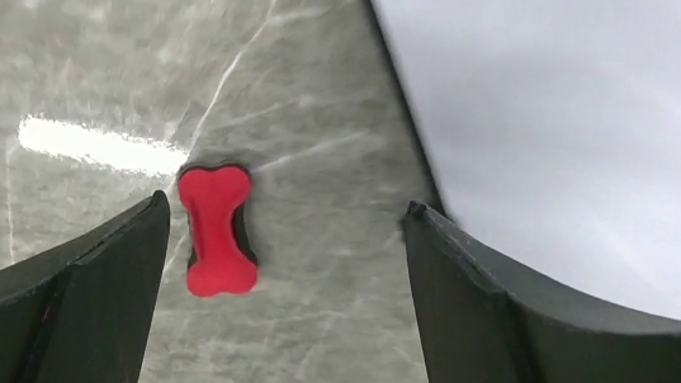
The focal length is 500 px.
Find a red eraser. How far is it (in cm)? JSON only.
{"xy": [214, 193], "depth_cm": 24.9}
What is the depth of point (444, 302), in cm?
10.7
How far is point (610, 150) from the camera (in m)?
0.23
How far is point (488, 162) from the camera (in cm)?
23.3
